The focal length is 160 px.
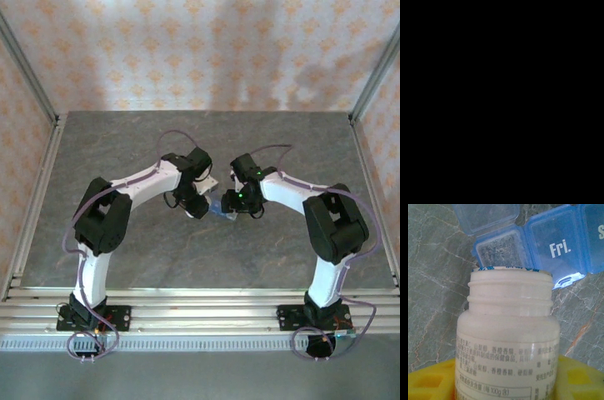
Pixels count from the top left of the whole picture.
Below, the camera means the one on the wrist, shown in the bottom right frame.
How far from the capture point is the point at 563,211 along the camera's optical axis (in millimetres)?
80

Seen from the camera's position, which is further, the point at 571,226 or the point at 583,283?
the point at 583,283

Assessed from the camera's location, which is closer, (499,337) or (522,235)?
(499,337)

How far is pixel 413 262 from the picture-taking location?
0.319ft

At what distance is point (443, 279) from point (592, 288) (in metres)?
0.105

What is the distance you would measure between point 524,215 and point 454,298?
0.069 metres

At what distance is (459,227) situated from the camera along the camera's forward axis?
95mm

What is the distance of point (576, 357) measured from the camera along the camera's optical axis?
0.136 m

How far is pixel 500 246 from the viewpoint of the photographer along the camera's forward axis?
8.6cm

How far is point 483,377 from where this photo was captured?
0.184 ft

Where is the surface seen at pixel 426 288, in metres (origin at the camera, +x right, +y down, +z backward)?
(-0.052, -0.009, -0.103)

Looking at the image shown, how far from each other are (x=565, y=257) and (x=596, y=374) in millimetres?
58

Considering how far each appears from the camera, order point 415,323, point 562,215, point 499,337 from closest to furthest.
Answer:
1. point 499,337
2. point 562,215
3. point 415,323

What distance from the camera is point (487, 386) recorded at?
5.6 cm

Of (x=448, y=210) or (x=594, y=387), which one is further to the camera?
(x=448, y=210)

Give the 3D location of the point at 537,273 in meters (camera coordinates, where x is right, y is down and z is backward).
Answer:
(0.012, -0.011, -0.060)

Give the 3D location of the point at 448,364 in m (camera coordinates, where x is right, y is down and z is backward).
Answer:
(-0.028, 0.031, -0.077)

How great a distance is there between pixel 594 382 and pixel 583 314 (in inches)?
2.80

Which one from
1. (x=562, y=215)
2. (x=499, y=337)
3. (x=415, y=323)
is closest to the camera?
(x=499, y=337)

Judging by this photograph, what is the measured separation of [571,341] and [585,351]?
0.055ft

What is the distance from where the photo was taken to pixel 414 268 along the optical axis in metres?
0.098

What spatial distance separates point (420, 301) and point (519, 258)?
71mm

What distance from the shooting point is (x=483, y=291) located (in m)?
0.060
